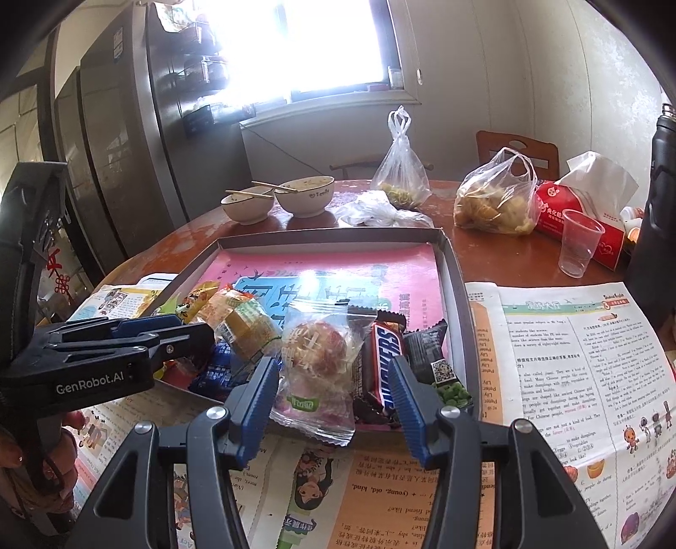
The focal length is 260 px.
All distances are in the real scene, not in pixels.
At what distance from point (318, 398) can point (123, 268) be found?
0.631 m

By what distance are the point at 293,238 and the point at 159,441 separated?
11.33 inches

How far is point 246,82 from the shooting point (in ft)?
3.083

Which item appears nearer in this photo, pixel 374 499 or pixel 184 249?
pixel 374 499

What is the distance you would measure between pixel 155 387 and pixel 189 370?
0.209ft

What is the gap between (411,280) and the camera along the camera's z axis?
0.813ft

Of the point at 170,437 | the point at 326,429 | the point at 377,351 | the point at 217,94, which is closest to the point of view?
the point at 170,437

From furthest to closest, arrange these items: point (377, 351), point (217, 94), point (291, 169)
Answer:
point (291, 169), point (217, 94), point (377, 351)

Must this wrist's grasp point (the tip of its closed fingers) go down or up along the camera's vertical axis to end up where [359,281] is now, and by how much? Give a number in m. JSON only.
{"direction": "up", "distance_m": 0.050}

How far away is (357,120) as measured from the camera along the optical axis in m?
1.045

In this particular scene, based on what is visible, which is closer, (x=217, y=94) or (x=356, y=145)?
(x=217, y=94)

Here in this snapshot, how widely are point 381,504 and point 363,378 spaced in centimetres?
8.0

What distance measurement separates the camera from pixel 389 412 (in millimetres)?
113

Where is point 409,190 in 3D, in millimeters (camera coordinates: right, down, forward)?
(129, -185, 417)

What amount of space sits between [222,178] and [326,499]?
1.247 meters

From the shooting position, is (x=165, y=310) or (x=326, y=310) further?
(x=165, y=310)

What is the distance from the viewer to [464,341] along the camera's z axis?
162 mm

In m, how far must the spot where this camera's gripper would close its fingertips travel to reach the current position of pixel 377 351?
0.024

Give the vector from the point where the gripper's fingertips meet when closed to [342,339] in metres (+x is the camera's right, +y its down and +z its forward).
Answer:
(0.002, -0.014, 0.003)

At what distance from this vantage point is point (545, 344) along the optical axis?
0.554ft

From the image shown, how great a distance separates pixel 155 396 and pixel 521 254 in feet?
1.493

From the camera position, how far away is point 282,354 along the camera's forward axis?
0.132m

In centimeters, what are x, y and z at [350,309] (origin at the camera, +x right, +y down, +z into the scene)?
(0.9, 0.8, 15.1)

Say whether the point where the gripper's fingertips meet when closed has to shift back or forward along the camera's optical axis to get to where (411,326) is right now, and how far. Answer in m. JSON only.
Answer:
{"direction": "forward", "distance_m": 0.075}

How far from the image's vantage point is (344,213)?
1.223ft

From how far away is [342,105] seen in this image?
1.005m

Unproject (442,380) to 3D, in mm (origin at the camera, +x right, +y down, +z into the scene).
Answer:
(61, 49, 133)
